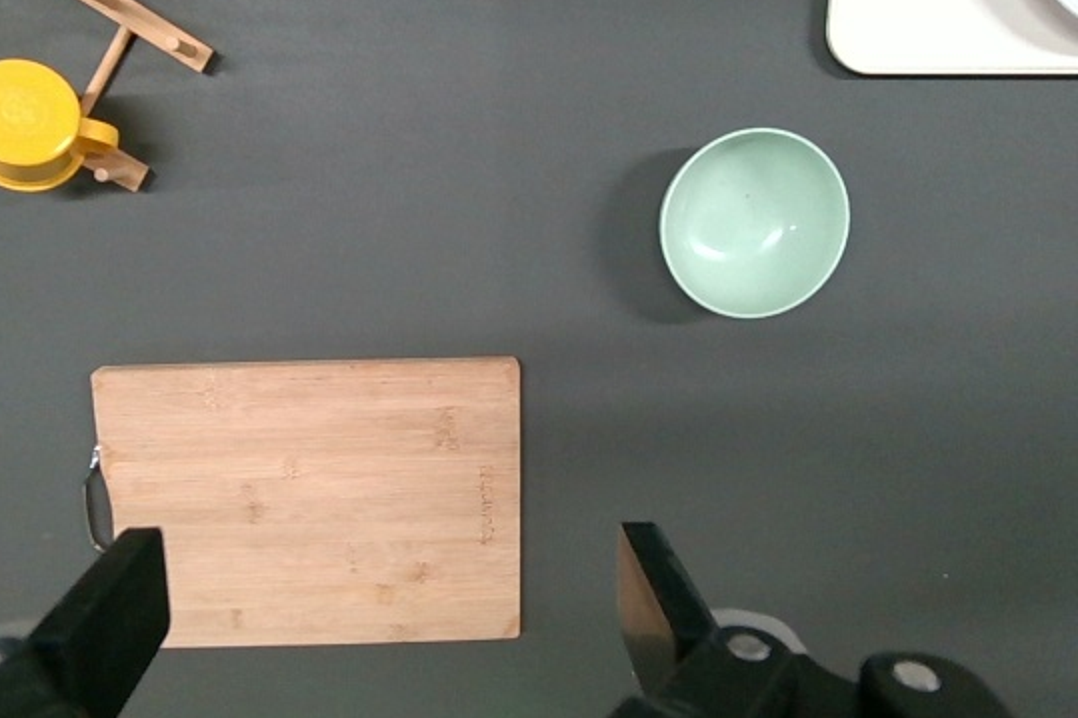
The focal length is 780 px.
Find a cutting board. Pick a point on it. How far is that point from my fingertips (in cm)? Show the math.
Where the fingertips would meet: at (395, 575), depth ≈ 16.4 cm
Cutting board: at (333, 499), depth ≈ 61.4 cm
Forward = object depth - fingertip depth = 61.4 - 16.4 = 45.0 cm
Right of the fingertips ≈ -7.8 cm
Down from the fingertips ≈ 10.9 cm
Straight-line distance = √(forward² + right² + down²) = √(45.0² + (-7.8)² + 10.9²) = 47.0 cm
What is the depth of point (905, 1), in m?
0.566
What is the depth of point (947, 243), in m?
0.603
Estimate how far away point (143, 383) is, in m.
0.595
